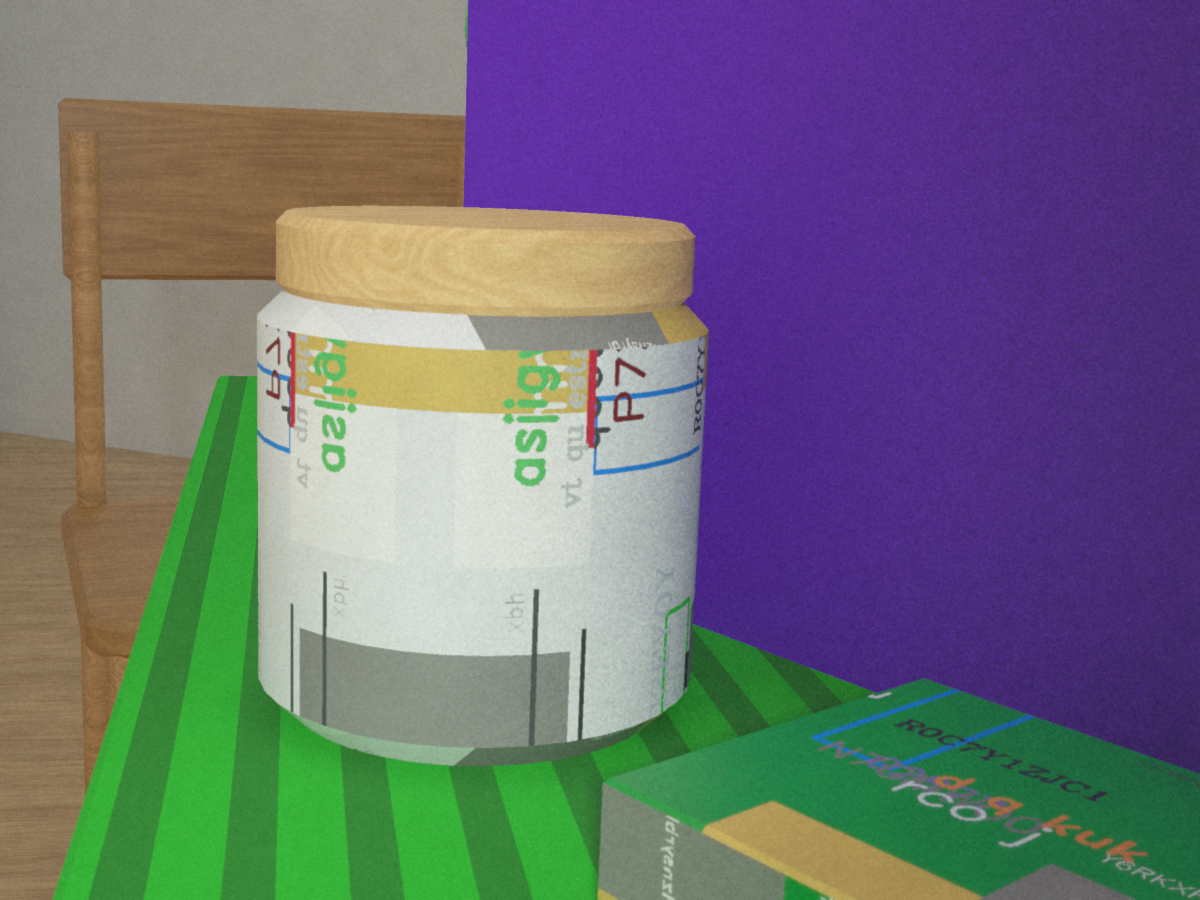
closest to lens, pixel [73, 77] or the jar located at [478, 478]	the jar located at [478, 478]
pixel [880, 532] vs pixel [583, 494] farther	pixel [880, 532]
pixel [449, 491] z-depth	266 mm
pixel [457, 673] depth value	273 mm
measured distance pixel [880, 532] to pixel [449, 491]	103 mm
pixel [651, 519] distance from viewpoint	283 mm
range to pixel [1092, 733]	290 mm
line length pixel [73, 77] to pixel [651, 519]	3939 mm
